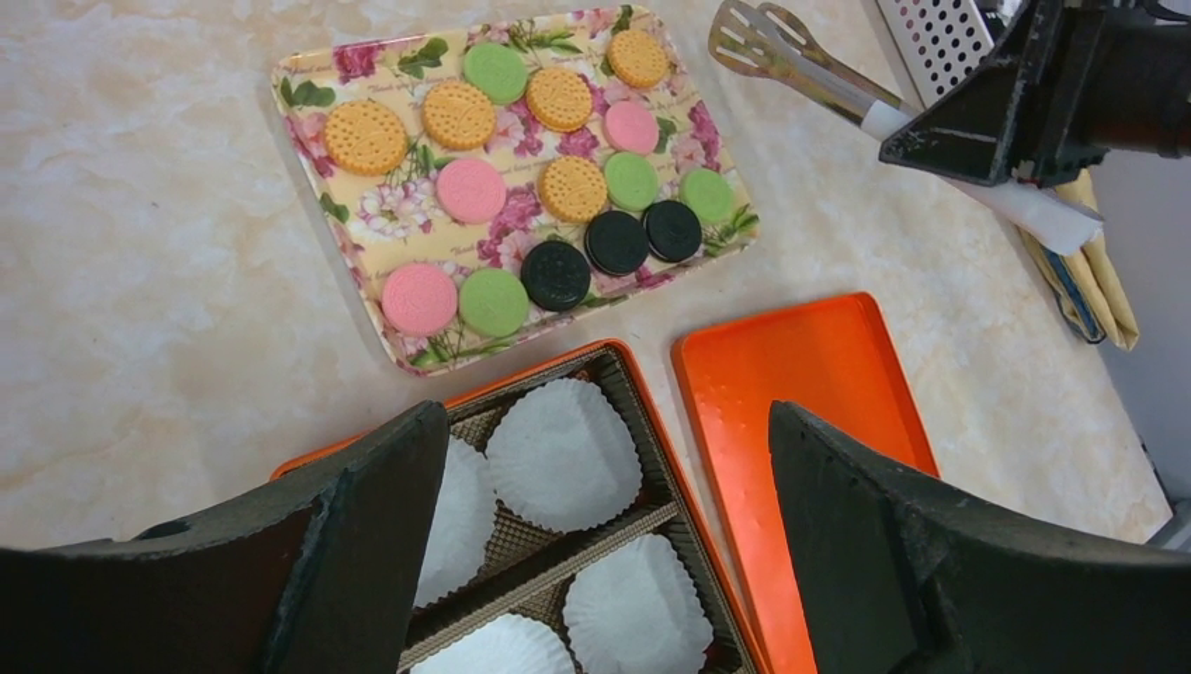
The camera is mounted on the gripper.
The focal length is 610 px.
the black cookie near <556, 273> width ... 4.5 centimeters
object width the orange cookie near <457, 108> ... 4.8 centimeters
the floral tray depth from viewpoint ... 37.2 centimeters
